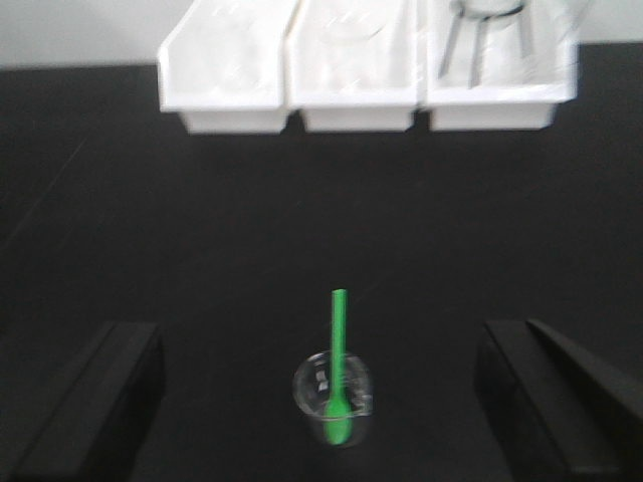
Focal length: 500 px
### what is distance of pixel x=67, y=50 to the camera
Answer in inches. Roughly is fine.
Pixel x=67, y=50 sits about 33 inches away.

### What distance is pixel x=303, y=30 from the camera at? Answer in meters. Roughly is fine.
I'd say 0.61 meters.

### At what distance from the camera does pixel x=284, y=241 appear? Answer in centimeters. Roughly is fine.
Roughly 51 centimeters from the viewpoint.

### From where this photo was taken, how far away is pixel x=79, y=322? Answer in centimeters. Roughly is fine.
Roughly 47 centimeters.

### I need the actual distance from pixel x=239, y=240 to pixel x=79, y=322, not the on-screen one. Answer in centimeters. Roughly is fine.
17 centimeters or so.

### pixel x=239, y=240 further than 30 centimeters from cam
yes

